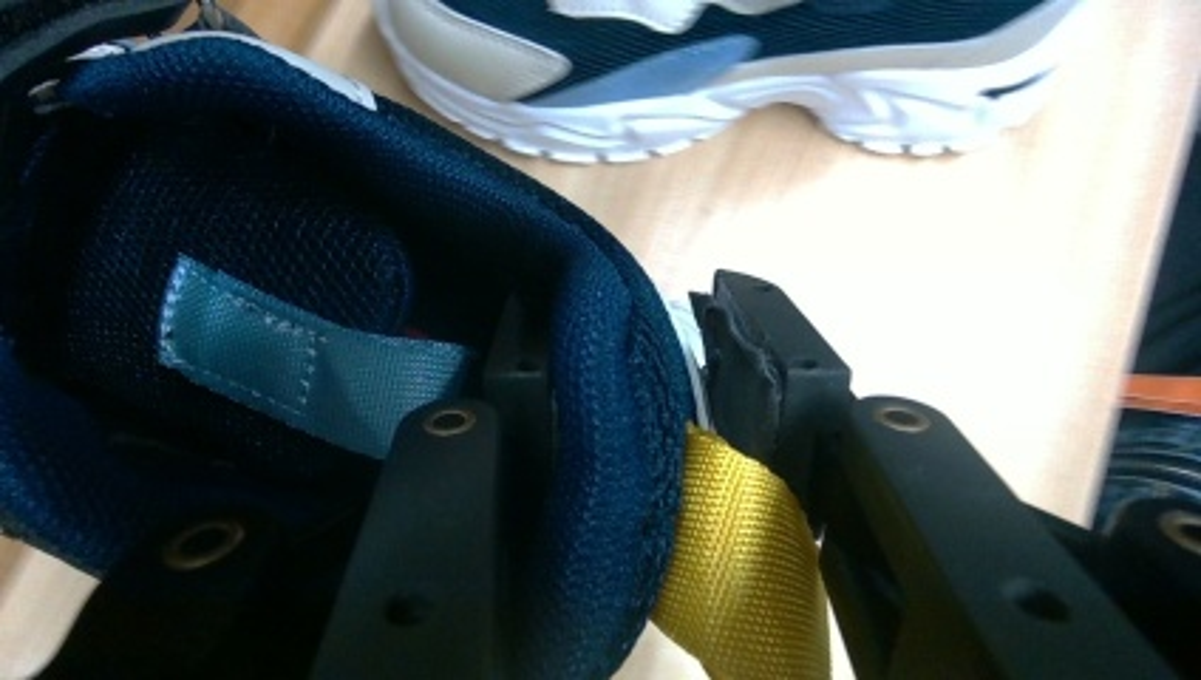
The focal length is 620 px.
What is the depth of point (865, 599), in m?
0.071
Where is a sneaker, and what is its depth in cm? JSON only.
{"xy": [590, 80], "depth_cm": 17.4}
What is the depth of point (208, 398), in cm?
9.8
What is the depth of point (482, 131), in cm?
19.7
